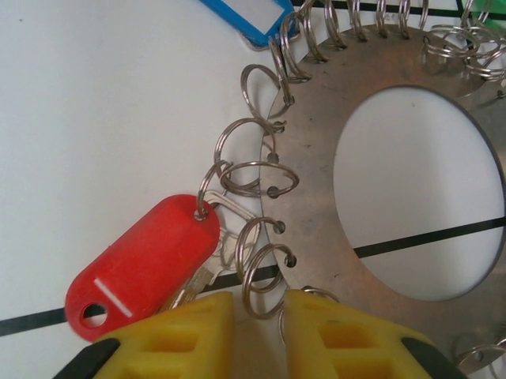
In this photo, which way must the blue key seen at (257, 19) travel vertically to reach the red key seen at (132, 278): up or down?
down
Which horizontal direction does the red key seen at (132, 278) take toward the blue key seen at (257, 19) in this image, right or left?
right
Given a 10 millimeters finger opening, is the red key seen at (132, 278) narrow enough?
no
